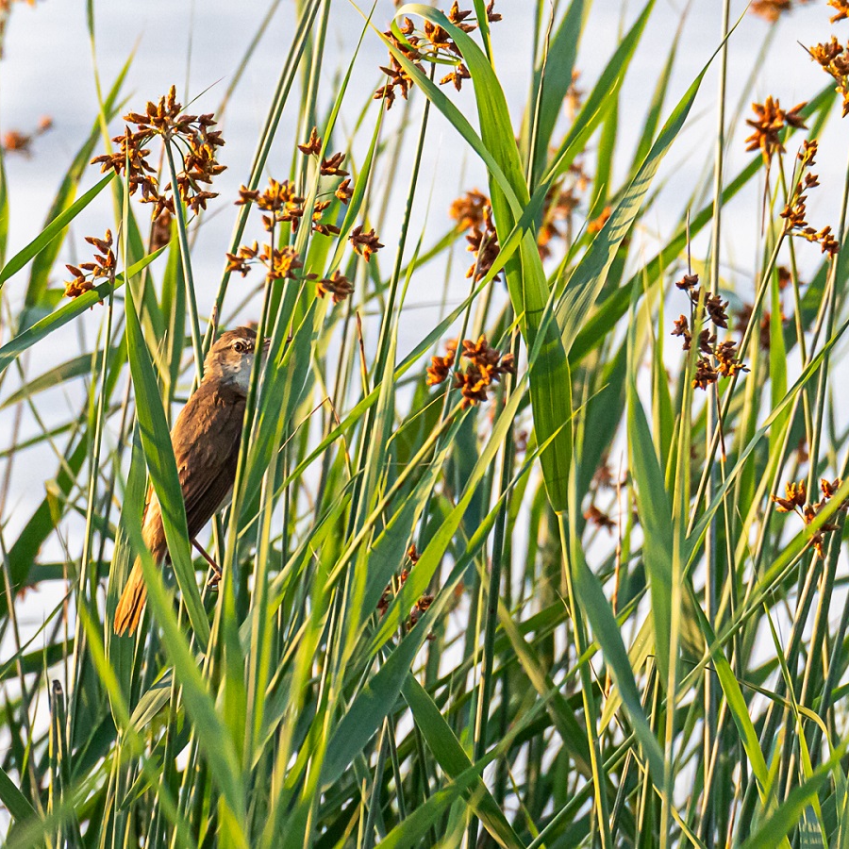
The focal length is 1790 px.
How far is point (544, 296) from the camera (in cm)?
68.0
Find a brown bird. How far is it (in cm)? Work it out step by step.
Position in the image: (199, 458)
Opposite edges: (126, 633), (250, 328)
Size in the image = sqrt((250 - 126)^2 + (633 - 328)^2) = 329 px
Actual size ≈ 17.5 cm
Depth = focal length * actual size / size in the image = 1790 * 17.5 / 329 = 95.2 cm
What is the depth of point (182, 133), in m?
0.67
